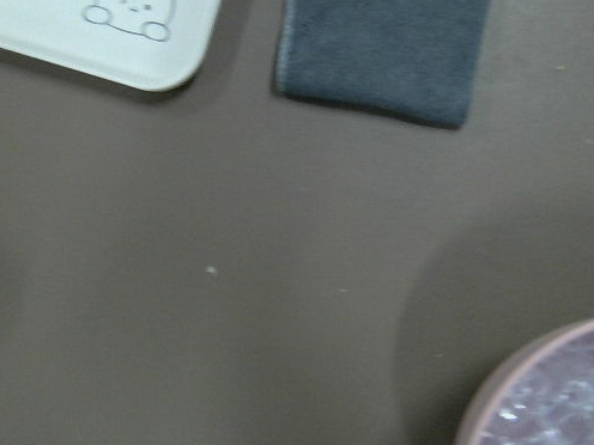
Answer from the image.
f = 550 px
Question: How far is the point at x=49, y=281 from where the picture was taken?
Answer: 35.2 cm

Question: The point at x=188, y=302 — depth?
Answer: 34.8 cm

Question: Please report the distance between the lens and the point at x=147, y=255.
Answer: 35.1 cm

